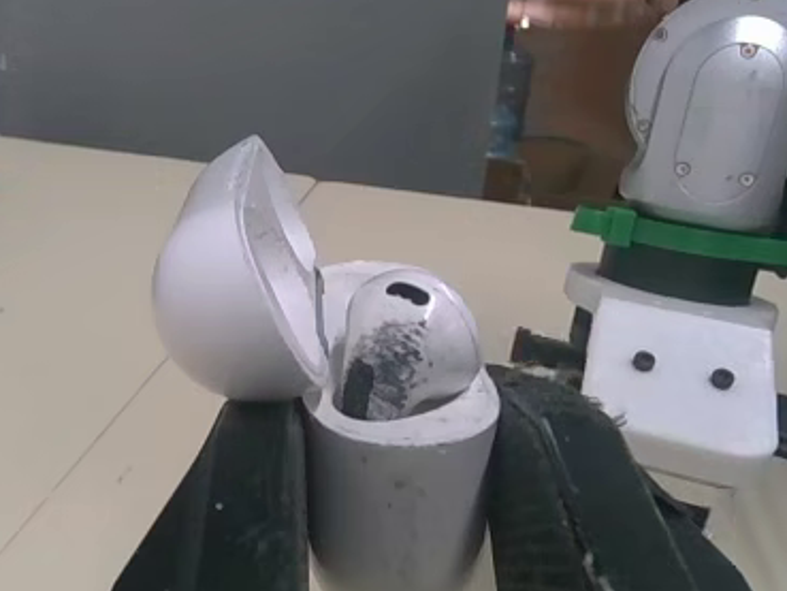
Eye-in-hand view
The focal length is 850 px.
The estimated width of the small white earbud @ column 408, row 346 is 0.5 in.
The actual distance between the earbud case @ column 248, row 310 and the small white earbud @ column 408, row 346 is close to 0.7 in.
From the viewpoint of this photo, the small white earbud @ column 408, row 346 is 3.3 in away.
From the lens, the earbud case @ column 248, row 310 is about 3.0 in away.
